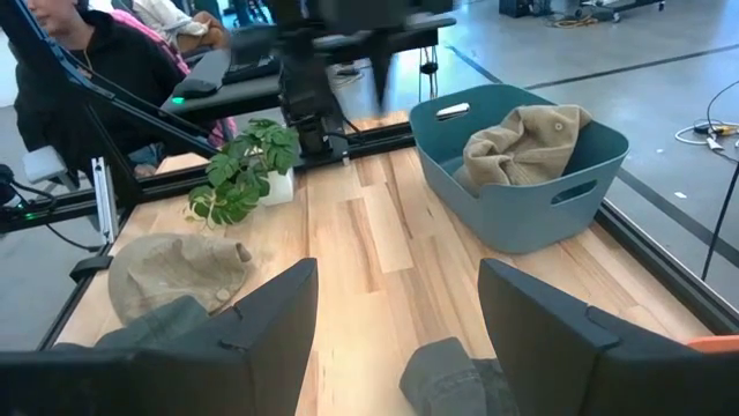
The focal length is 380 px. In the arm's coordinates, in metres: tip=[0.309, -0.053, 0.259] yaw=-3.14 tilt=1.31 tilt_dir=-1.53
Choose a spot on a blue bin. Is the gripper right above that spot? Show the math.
Blue bin: at (508, 197)
Going straight down, the gripper lands: below the image
Error right in the image ≈ 0.115 m
Error up in the image ≈ 0.248 m
Image right, in the arm's axes = (cos(yaw), sin(yaw)) = (cos(-3.14), sin(-3.14)) = (-1.000, -0.002)
Image up, in the arm's axes = (-sin(yaw), cos(yaw)) = (0.002, -1.000)
Move = error right * image right + error up * image up = 0.115 * (-1.000, -0.002) + 0.248 * (0.002, -1.000) = (-0.115, -0.248) m
Target = tip + move = (0.309, -0.053) + (-0.115, -0.248) = (0.194, -0.301) m
Length of the move = sqrt((-0.115)^2 + (-0.248)^2) = 0.273 m
Lined up (within 0.02 m)? 0.273 >= 0.02, so no
